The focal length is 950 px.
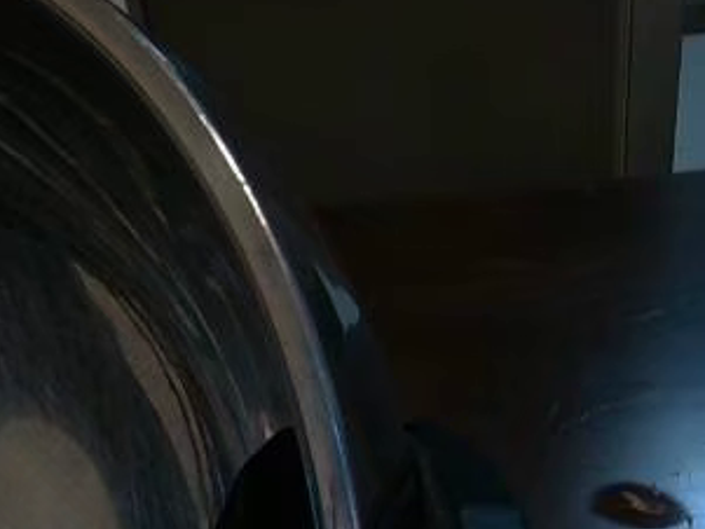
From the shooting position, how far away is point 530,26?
0.93m

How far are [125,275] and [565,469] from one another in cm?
24.4

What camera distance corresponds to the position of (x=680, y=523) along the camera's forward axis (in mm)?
304

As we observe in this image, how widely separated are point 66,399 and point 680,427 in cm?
26.7

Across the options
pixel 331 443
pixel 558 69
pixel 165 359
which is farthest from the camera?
pixel 558 69

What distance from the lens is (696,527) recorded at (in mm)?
302

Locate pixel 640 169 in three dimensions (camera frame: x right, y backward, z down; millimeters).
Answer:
(281, -982, -92)

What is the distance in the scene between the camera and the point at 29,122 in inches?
4.72

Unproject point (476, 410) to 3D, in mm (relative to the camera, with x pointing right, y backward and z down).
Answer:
(46, -366, 56)

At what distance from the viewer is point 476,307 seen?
16.74 inches

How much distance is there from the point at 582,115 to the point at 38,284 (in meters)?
0.89

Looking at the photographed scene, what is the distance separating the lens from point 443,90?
96.4 centimetres

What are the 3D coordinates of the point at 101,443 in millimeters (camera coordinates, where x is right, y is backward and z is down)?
(-34, -124, 24)

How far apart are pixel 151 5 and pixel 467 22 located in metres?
0.31

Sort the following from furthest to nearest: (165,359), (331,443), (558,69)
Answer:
(558,69)
(165,359)
(331,443)

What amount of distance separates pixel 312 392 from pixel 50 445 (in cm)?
6.7

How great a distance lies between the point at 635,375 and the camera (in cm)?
36.9

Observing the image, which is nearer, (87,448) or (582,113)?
(87,448)

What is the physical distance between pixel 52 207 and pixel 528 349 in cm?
29.2

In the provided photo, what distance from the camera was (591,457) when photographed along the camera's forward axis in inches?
13.22

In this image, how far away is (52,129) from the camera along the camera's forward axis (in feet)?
0.39

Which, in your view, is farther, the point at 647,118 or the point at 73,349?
the point at 647,118

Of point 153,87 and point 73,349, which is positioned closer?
point 153,87
